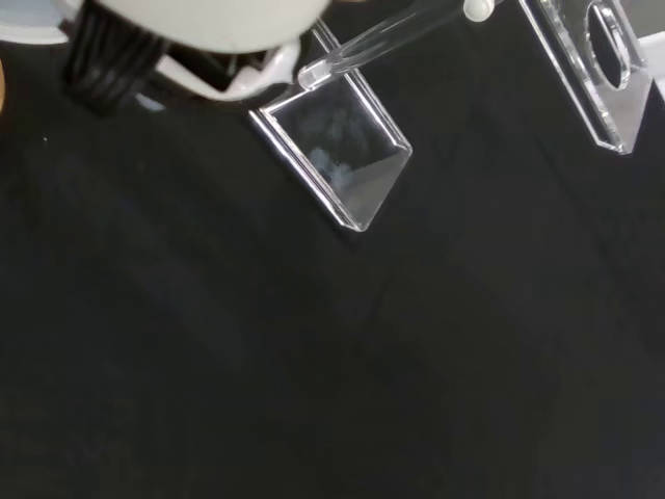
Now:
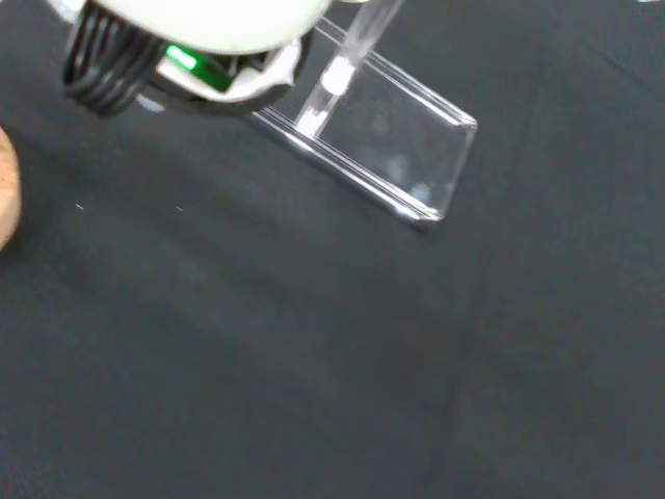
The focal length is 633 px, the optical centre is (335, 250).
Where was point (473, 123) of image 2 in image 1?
[408, 147]
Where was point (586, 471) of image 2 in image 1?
[414, 468]
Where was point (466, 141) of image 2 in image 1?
[399, 164]
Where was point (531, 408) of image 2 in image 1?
[389, 410]
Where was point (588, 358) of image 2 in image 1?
[440, 376]
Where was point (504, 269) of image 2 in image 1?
[399, 288]
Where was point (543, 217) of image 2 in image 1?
[439, 249]
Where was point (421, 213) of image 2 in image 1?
[347, 222]
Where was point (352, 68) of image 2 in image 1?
[329, 74]
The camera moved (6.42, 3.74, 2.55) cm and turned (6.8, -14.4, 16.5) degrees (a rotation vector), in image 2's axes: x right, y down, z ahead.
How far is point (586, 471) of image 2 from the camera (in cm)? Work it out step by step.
Match in image 1: (414, 468)
Lens distortion: small
Corrected for the turn = (414, 468) rotated by (-6.8, 14.4, -16.5) degrees = (672, 516)
Parallax in x = 672 - 586 = 86 px
Pixels from centre = 672 - 335 = 337 px
Depth = (focal length · move right - pixels from centre · move ahead) / parallax = (633 · 6.42 - 337 · 2.55) / 86 = (4063.86 - 859.35) / 86 = 3204.51 / 86 = 37.3 cm
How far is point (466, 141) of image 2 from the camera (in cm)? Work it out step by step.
Match in image 1: (399, 164)
Lens distortion: small
Corrected for the turn = (399, 164) rotated by (-6.8, 14.4, -16.5) degrees = (546, 198)
Parallax in x = 546 - 466 = 80 px
Pixels from centre = 546 - 335 = 211 px
Depth = (focal length · move right - pixels from centre · move ahead) / parallax = (633 · 6.42 - 211 · 2.55) / 80 = (4063.86 - 538.05) / 80 = 3525.81 / 80 = 44.1 cm
